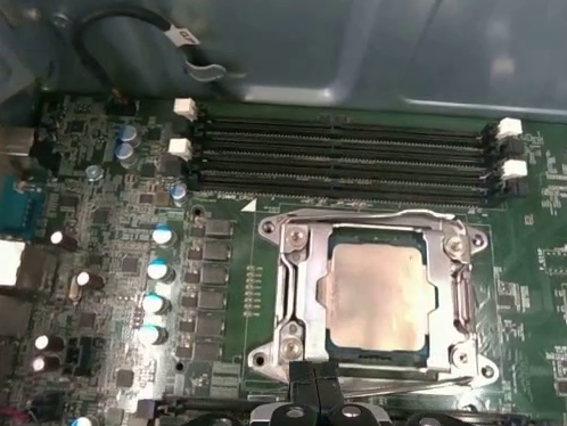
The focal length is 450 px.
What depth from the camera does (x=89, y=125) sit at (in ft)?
0.706

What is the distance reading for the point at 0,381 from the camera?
0.173 m

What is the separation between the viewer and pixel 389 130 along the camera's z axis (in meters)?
0.214

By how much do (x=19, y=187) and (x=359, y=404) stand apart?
171 millimetres

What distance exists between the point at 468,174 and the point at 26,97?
0.675ft

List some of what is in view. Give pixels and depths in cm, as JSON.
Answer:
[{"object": "cpu cover", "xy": [295, 273], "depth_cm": 19.1}]

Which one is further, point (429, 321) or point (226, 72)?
point (226, 72)

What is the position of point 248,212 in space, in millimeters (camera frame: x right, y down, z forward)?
(-16, 0, 203)

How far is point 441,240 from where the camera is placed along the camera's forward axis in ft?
0.638

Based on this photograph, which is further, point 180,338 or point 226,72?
point 226,72

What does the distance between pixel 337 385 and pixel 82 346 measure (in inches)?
4.13

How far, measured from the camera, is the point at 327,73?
0.665 feet

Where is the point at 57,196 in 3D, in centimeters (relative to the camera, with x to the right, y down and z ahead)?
(-10.2, -0.7, 20.4)

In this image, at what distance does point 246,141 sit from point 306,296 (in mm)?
76

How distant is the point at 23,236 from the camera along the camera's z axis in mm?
194

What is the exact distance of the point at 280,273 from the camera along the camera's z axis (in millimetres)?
191

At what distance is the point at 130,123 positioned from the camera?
0.709 feet
